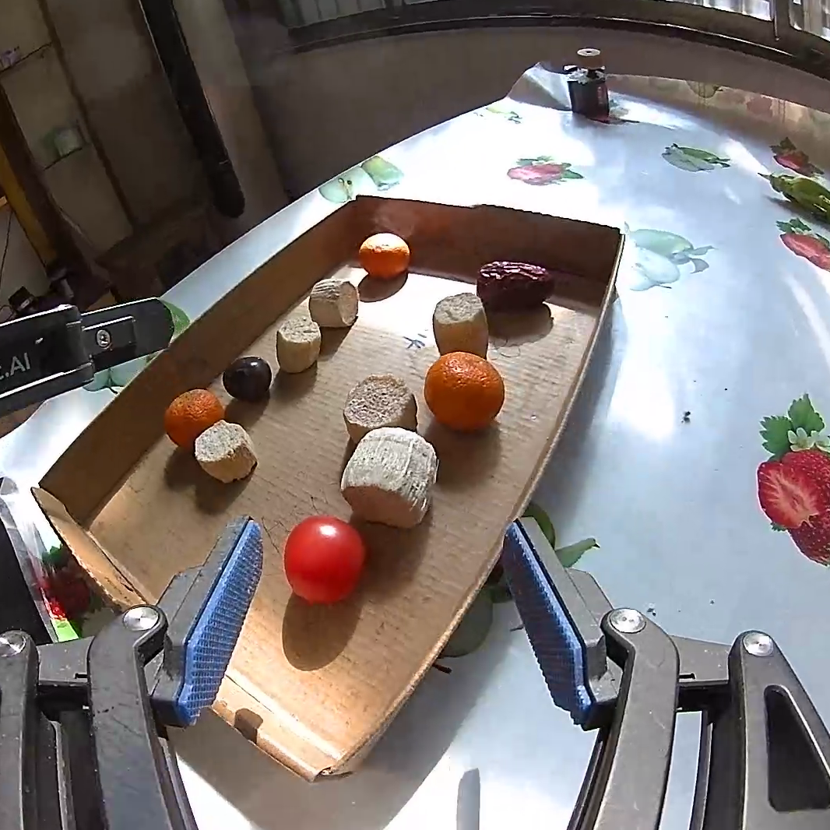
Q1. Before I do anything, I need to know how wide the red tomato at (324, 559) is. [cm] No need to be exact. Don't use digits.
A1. Three centimetres

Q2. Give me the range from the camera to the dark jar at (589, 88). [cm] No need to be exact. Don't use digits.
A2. Forty-nine centimetres

